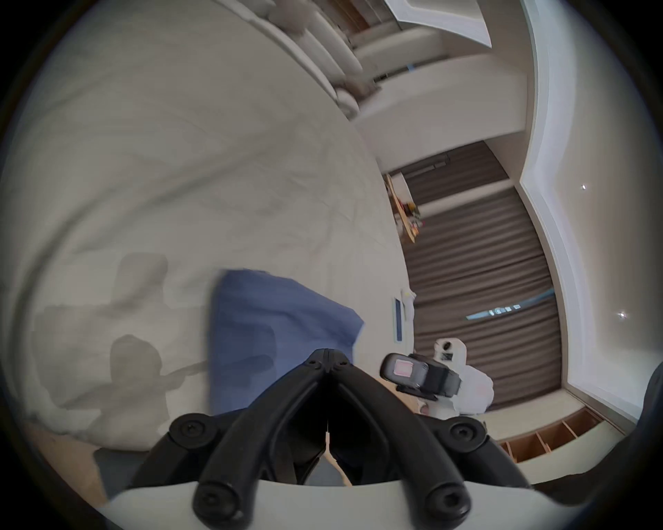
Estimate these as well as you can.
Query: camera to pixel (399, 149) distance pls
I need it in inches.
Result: 72.1 in
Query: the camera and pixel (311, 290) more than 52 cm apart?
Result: no
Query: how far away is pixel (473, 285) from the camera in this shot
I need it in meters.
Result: 2.385 m
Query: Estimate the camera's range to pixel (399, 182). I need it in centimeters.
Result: 186.1 cm
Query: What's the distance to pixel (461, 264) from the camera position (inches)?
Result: 100.7 in
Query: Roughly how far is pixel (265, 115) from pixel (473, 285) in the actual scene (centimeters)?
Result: 309.4 cm
